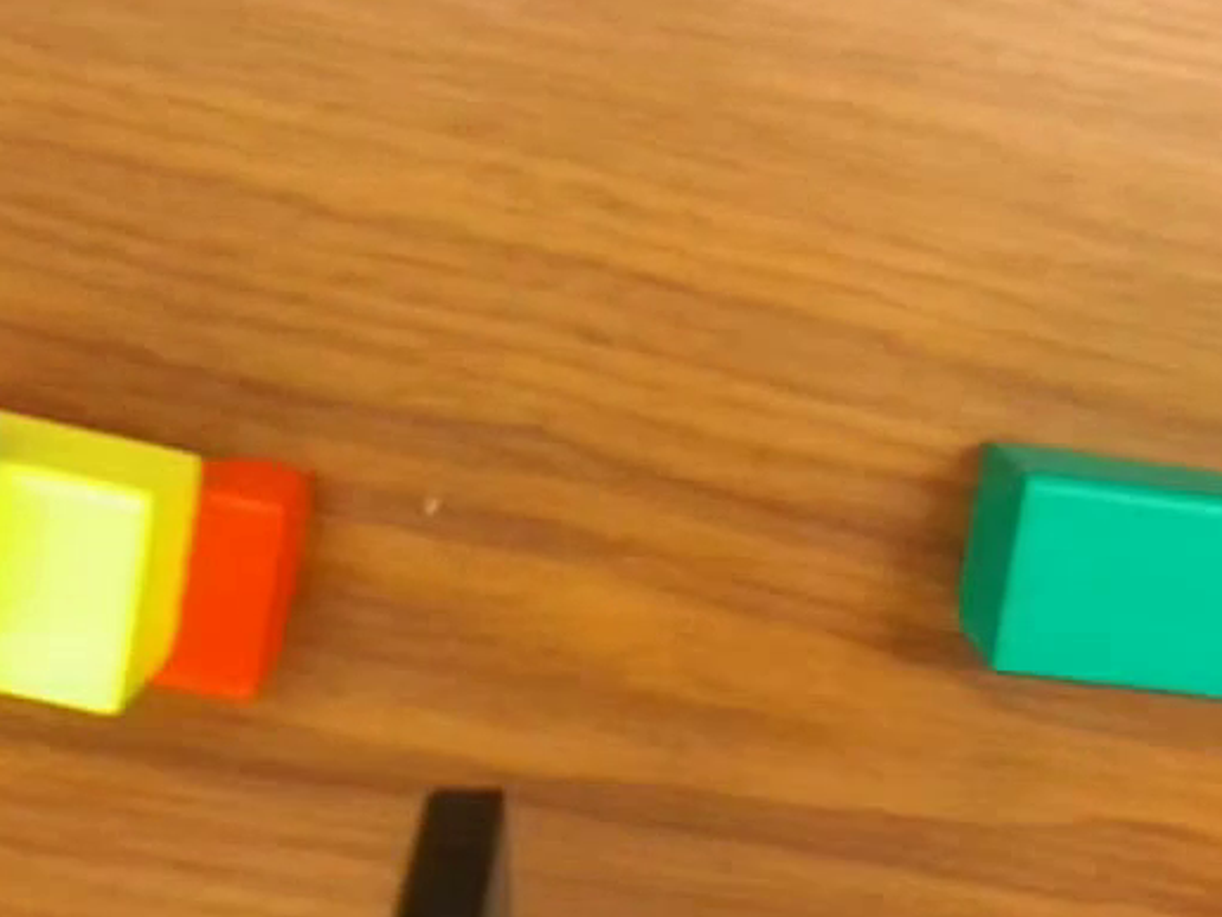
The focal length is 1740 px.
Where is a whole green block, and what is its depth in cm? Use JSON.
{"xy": [1185, 584], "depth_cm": 26.0}
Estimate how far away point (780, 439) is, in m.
0.278
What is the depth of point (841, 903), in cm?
30.1
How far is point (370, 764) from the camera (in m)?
0.291
